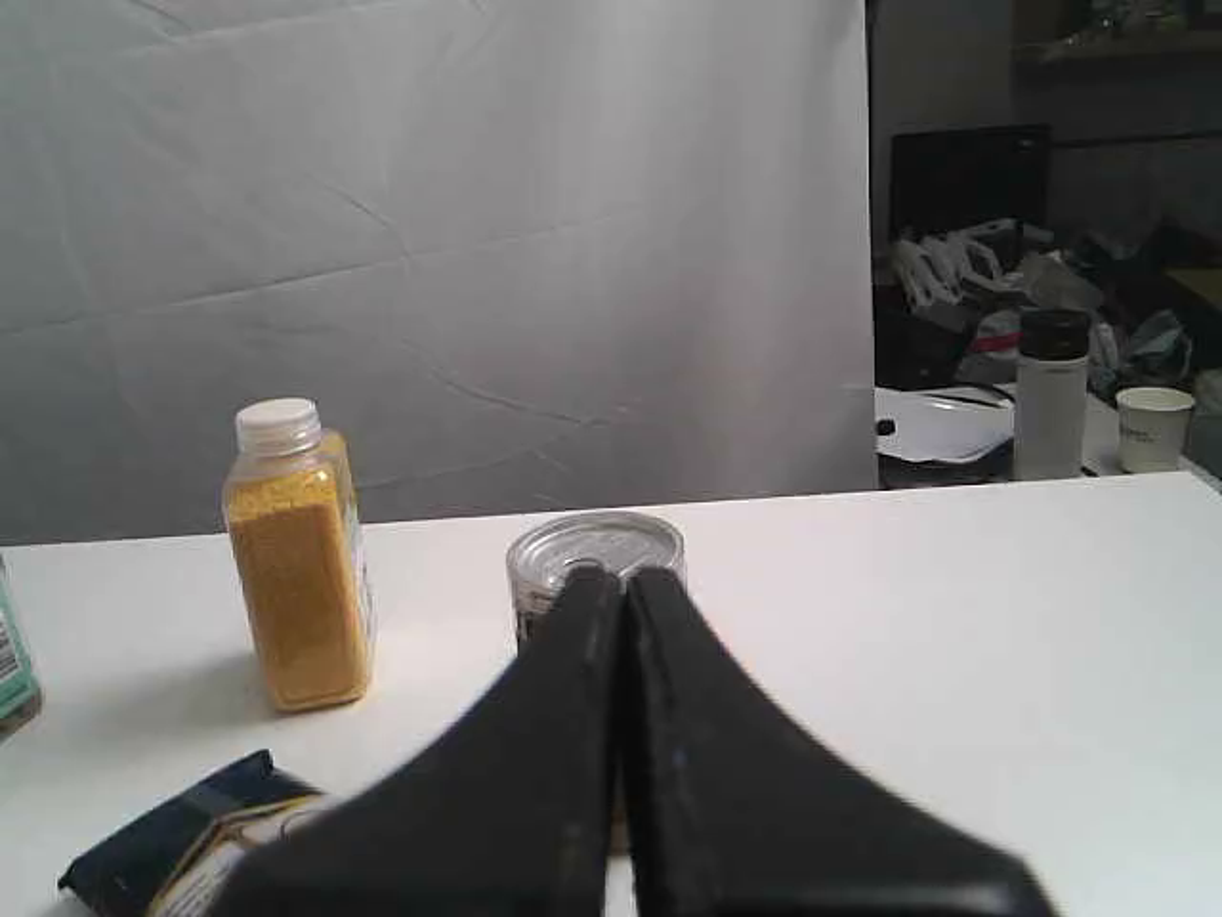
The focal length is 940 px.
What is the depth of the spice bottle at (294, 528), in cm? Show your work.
True size ≈ 16.9 cm
Opposite edges: (268, 399), (330, 706)
Apparent size = √((330 - 268)² + (706 - 399)²) = 313 px
Distance from the camera = focal length × true size / apparent size = 940 × 16.9 / 313 = 50.8 cm
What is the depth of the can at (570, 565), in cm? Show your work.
True size ≈ 7.5 cm
Opposite edges: (509, 591), (670, 524)
Apparent size = √((670 - 509)² + (591 - 524)²) = 174 px
Distance from the camera = focal length × true size / apparent size = 940 × 7.5 / 174 = 40.5 cm
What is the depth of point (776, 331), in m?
0.970
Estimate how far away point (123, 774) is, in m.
0.479
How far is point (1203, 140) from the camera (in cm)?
313.6
